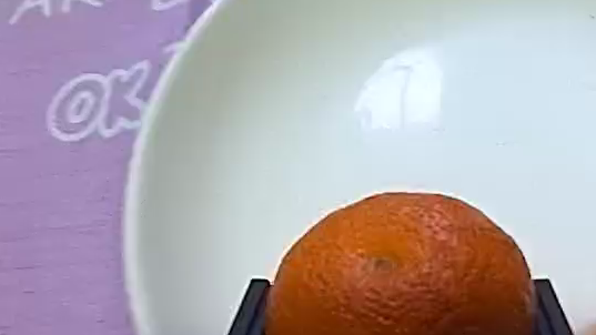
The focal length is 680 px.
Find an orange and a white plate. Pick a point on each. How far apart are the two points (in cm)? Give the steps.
Orange: at (397, 310), depth ≈ 9.4 cm
White plate: at (595, 69), depth ≈ 22.4 cm
Difference in the image plane ≈ 8.1 cm
Depth difference = 22.4 − 9.4 = 13.0 cm
Straight-line distance = √(difference in the image plane² + depth difference²) = √(8.1² + 13.0²) = 15.3 cm
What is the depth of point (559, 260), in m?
0.182
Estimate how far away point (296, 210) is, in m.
0.188
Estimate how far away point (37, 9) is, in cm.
24.0
